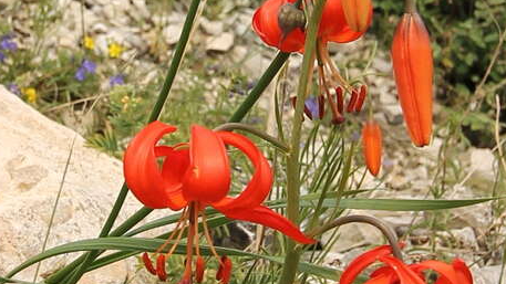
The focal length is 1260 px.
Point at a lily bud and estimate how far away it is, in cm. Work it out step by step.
Location: (414, 75)
Endpoints: (408, 10), (421, 148)
Apparent size = sqrt((421 - 408)^2 + (148 - 10)^2) = 139 px
Actual size ≈ 5.1 cm
Depth = focal length * actual size / apparent size = 1260 * 5.1 / 139 = 46.2 cm
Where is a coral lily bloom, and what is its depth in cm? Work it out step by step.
Location: (199, 191)
Endpoints: (137, 133), (312, 243)
Apparent size = sqrt((312 - 137)^2 + (243 - 133)^2) = 207 px
Actual size ≈ 7.3 cm
Depth = focal length * actual size / apparent size = 1260 * 7.3 / 207 = 44.4 cm
